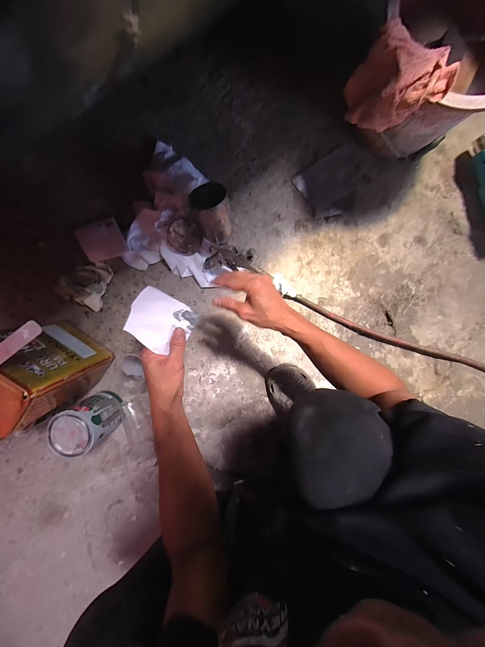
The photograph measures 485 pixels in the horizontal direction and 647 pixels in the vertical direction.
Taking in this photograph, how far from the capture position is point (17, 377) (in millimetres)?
388

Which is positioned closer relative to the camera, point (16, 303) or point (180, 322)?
point (180, 322)

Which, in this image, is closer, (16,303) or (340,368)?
(340,368)

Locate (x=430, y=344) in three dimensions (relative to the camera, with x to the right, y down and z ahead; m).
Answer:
(0.484, 0.053, 0.615)

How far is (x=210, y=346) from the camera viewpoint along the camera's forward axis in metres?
0.620

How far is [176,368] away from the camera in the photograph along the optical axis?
359mm

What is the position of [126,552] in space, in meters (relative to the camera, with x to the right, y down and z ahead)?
(-0.323, 0.637, 0.665)

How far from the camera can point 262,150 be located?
0.569 m

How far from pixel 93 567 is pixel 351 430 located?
0.877 m

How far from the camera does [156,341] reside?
36.9 cm

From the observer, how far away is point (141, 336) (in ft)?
1.185

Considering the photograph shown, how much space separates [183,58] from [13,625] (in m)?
1.556

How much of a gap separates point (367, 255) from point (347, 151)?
0.244 meters

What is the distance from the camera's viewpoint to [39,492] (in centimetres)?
66.0

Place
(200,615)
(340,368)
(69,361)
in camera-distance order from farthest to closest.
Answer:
(69,361) → (340,368) → (200,615)

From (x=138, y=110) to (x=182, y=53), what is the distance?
163 mm

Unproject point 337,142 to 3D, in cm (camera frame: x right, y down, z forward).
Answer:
(22.0, -42.0, 55.3)

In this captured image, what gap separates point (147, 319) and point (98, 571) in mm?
788

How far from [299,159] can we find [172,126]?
30.7cm

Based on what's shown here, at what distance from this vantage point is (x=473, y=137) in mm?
541

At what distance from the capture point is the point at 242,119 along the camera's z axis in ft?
1.828

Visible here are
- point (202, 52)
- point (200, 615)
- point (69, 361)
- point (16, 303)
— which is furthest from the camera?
point (16, 303)

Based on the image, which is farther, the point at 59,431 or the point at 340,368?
the point at 59,431
